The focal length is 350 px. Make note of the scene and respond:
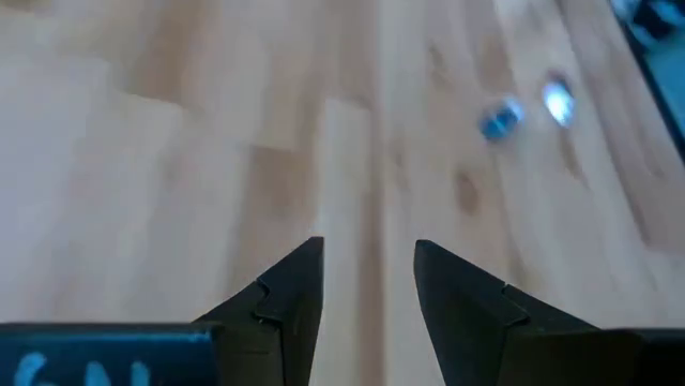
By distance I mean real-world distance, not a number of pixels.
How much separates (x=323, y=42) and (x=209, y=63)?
0.092 metres

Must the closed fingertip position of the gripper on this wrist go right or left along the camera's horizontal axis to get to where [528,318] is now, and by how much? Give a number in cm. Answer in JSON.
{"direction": "right", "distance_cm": 2.2}

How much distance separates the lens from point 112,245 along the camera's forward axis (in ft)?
0.562

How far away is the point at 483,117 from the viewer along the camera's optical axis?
0.954 feet

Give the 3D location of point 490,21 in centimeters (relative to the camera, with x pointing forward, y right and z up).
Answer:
(36.0, 15.3, 18.2)

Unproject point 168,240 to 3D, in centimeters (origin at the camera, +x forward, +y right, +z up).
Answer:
(18.0, -9.2, -2.3)

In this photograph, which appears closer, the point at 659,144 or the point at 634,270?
the point at 634,270

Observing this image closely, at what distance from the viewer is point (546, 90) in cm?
33.5

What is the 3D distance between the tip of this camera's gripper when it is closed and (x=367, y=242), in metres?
0.102

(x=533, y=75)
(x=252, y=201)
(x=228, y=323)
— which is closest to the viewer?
(x=228, y=323)

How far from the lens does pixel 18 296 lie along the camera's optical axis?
15.2cm

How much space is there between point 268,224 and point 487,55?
272 millimetres

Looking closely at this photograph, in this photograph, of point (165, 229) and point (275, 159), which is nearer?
point (165, 229)

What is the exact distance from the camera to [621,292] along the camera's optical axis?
25.2 cm

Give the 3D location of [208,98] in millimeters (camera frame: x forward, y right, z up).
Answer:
(223, -88, 63)

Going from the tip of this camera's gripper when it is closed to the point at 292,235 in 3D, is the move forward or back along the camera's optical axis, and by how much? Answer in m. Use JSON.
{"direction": "forward", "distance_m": 0.091}

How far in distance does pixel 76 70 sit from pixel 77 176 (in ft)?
0.237

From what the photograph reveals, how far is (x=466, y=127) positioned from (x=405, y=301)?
154mm

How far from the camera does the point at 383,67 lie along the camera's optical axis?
283mm

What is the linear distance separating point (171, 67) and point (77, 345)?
0.760 feet

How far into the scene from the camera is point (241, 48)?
24.8 centimetres

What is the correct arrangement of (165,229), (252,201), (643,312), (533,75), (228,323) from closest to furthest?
(228,323)
(165,229)
(252,201)
(643,312)
(533,75)

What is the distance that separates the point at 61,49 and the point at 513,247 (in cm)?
31.7

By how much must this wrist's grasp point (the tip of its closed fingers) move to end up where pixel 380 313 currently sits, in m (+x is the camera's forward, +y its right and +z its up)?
(0.085, 0.010, -0.047)

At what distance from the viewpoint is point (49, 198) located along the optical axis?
0.172m

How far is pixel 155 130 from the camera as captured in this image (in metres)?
0.203
